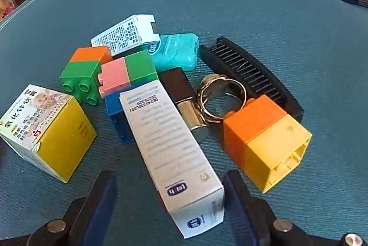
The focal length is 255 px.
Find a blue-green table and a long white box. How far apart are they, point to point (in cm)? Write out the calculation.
Blue-green table: at (256, 2), depth ≈ 27.0 cm
Long white box: at (172, 156), depth ≈ 10.7 cm
Offset in the image plane ≈ 18.0 cm
Depth offset = 27.0 - 10.7 = 16.3 cm
Straight-line distance = √(offset in the image plane² + depth offset²) = √(18.0² + 16.3²) = 24.3 cm
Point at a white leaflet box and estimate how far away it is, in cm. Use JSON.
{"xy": [126, 33], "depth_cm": 19.4}
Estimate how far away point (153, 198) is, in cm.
14.1
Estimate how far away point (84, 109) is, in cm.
19.9
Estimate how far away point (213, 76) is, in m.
0.168
